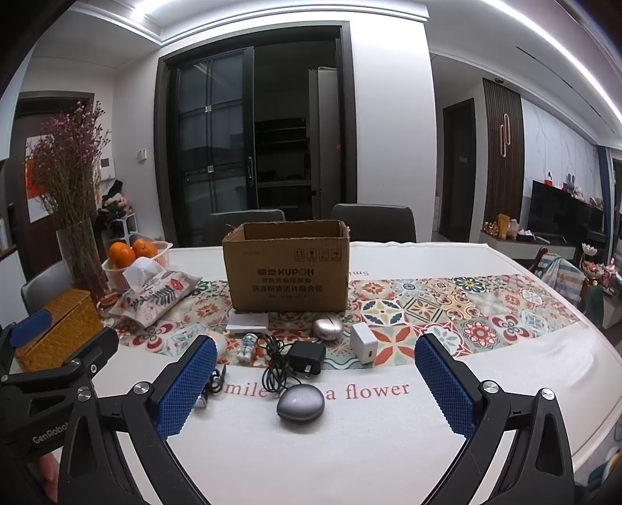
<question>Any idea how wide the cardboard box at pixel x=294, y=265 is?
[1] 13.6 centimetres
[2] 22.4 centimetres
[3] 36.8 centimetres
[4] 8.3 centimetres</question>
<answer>[2]</answer>
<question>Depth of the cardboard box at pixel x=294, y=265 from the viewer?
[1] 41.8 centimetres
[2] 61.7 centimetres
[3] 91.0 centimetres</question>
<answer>[1]</answer>
